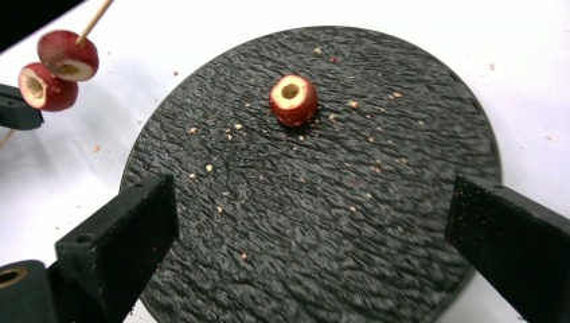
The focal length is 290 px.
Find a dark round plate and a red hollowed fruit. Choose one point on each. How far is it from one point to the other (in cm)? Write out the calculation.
Dark round plate: pixel (311, 245), depth ≈ 14.6 cm
Red hollowed fruit: pixel (293, 102), depth ≈ 17.3 cm
Offset across the image ≈ 7.7 cm
Depth offset = 17.3 - 14.6 = 2.7 cm
Distance = sqrt(offset across the image^2 + depth offset^2) = sqrt(7.7^2 + 2.7^2) = 8.2 cm
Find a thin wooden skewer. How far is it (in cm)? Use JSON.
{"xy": [93, 22], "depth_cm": 16.6}
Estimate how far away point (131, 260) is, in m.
0.064
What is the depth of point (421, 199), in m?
0.140
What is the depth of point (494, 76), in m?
0.182
